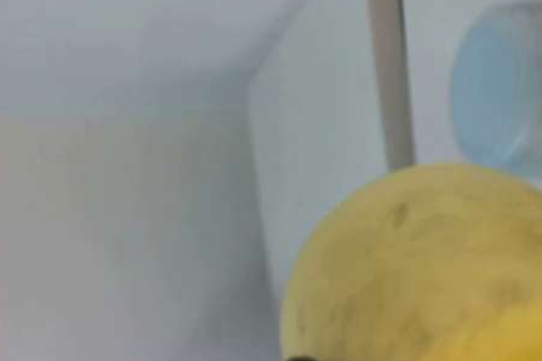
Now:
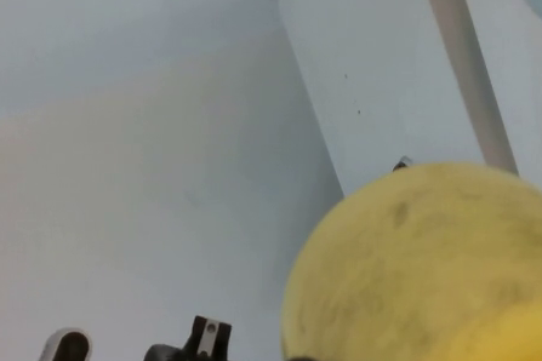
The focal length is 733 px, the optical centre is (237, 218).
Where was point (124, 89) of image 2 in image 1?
[83, 127]
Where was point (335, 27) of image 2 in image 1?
[295, 120]
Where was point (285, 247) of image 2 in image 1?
[201, 315]
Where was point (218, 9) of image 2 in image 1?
[192, 77]
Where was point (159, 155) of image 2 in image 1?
[101, 198]
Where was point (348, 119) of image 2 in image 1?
[288, 207]
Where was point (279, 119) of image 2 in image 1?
[224, 192]
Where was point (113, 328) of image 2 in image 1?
[11, 357]
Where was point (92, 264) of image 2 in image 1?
[8, 289]
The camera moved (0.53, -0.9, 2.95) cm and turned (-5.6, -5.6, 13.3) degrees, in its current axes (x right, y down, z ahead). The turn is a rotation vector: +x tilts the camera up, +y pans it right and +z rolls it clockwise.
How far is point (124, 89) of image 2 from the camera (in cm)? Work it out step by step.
Match in image 1: (83, 127)
Lens distortion: small
Corrected for the turn = (83, 127) rotated by (5.6, 5.6, -13.3) degrees = (129, 86)
Parallax in x = 129 − 124 = 5 px, too small to triangulate
Estimated depth ≈ 116.8 cm
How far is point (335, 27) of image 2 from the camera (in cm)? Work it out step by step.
Match in image 1: (295, 120)
Lens distortion: small
Corrected for the turn = (295, 120) rotated by (5.6, 5.6, -13.3) degrees = (336, 25)
Parallax in y = 25 − 27 = -2 px, too small to triangulate
Estimated depth ≈ 95.6 cm
